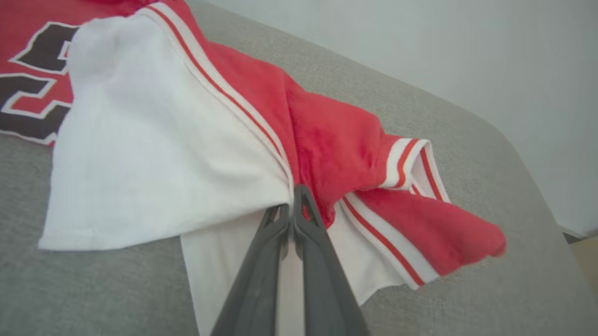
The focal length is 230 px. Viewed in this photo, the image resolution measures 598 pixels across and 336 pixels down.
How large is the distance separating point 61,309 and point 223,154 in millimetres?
97

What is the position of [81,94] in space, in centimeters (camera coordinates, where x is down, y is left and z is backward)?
(-5.4, 13.2, -13.2)

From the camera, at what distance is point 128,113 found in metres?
0.131

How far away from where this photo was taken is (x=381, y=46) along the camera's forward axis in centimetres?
44.4

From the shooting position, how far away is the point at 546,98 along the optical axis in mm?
461

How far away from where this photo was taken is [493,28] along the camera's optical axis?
392mm

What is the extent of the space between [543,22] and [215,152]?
0.596 meters

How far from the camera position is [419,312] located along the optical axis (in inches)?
4.88

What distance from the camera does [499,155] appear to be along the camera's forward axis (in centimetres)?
24.9

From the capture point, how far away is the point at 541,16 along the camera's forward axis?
36.2cm

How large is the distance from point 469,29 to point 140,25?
1.699ft

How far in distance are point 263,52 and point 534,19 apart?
19.48 inches

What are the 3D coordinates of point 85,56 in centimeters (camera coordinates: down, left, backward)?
(-7.7, 12.7, -12.9)

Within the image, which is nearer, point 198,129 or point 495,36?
point 198,129

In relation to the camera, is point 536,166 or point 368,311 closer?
point 368,311

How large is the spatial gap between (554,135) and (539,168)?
408 millimetres

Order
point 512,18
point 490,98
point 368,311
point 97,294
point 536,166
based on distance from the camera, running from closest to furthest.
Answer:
point 97,294 < point 368,311 < point 536,166 < point 512,18 < point 490,98

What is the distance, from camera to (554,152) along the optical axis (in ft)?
1.739

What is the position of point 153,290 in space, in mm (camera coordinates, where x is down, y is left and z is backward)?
(49, 68, -104)

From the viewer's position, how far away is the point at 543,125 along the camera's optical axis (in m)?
0.507

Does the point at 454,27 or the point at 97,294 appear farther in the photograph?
the point at 454,27

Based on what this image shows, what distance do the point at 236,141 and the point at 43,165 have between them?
10.8 centimetres

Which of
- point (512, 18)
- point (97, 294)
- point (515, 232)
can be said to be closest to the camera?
point (97, 294)
